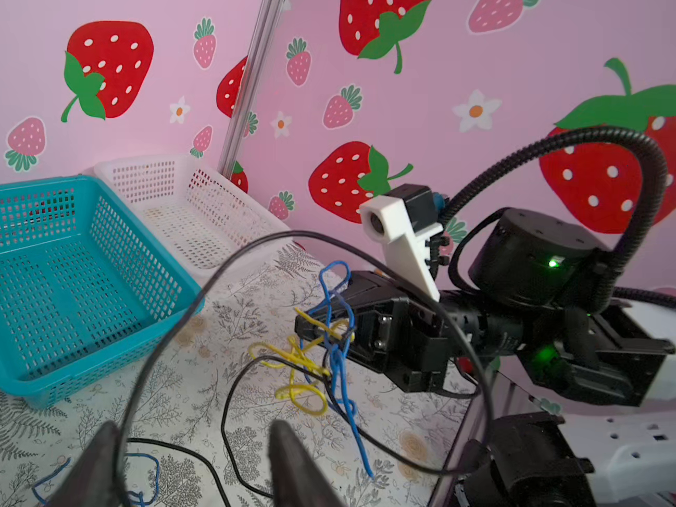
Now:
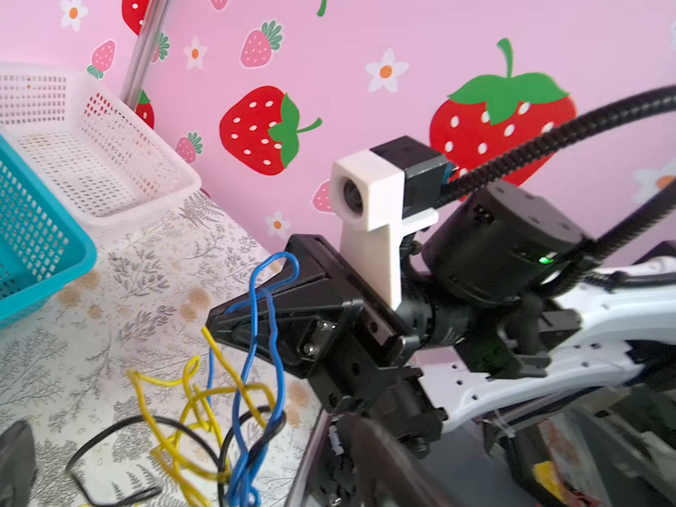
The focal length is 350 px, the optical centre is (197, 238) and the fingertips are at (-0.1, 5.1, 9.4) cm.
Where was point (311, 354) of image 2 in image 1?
[381, 347]
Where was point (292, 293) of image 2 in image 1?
[355, 297]
